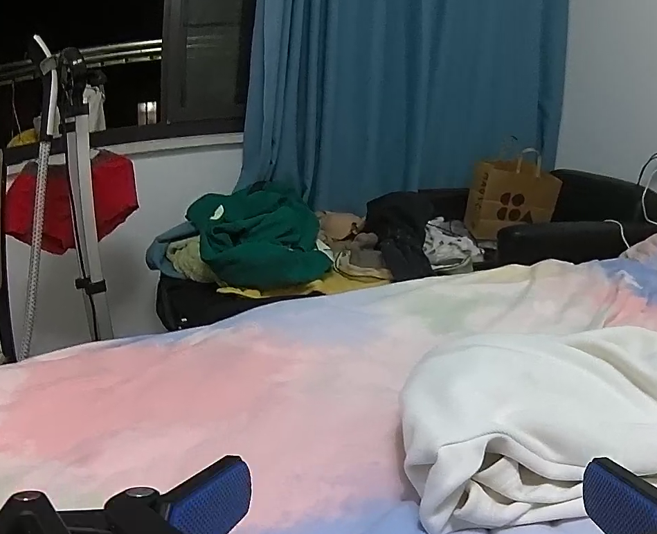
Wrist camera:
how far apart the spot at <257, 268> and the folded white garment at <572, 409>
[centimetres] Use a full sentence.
The folded white garment at <572, 409> lies at a distance from the spot at <257, 268> of about 106 centimeters.
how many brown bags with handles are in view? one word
One
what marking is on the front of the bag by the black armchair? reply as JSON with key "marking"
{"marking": "dark round dots"}
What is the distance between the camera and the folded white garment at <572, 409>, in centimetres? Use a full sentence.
From where the picture was taken, the folded white garment at <572, 409> is about 42 centimeters away.
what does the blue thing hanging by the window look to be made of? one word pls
Fabric
